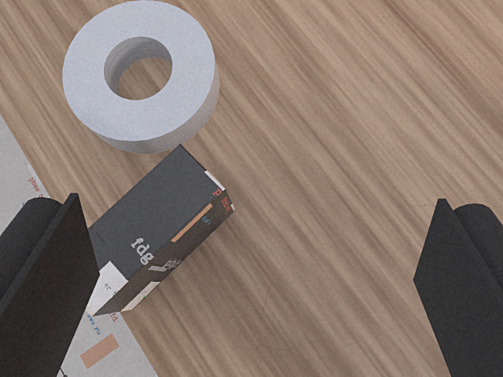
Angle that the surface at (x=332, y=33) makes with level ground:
0 degrees
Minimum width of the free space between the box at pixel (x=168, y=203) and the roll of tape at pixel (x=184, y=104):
2 cm
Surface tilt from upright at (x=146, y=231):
90 degrees
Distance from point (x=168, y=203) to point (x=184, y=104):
6 cm
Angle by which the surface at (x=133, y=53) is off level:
90 degrees
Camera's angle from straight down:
13 degrees
